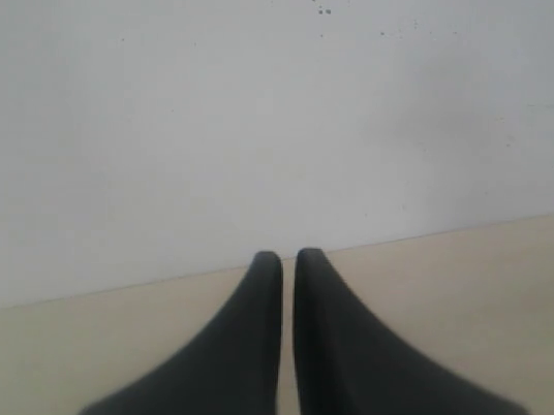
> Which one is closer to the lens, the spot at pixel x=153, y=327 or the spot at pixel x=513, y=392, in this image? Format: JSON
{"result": "spot at pixel x=513, y=392"}
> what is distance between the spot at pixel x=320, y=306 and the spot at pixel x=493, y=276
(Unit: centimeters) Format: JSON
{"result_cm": 53.6}
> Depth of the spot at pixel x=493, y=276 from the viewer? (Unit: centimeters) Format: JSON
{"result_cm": 56.9}
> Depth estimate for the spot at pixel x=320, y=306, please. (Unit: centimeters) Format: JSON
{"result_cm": 8.9}
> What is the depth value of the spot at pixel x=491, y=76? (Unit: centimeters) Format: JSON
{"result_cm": 62.1}
